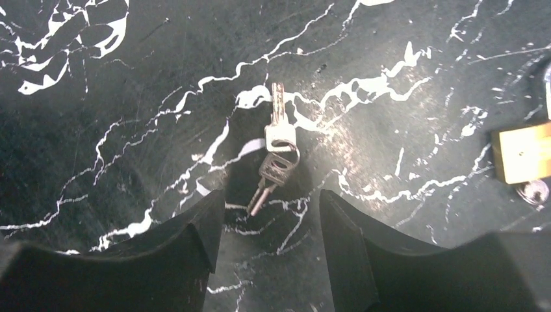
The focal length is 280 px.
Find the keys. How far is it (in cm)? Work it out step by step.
Location: (281, 140)
Edges: (277, 82), (281, 151)
Span in pixels = √((281 - 277)² + (151 - 82)²) = 69 px
Actual span ≈ 4.0 cm
Depth = focal length · actual span / span in pixels = 280 · 4.0 / 69 = 16.2 cm
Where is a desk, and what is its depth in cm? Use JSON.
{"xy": [130, 97], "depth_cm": 16.7}
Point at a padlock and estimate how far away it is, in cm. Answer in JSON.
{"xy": [520, 153], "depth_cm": 16.0}
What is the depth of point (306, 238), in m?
0.179
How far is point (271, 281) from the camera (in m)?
0.183
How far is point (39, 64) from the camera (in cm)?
16.5
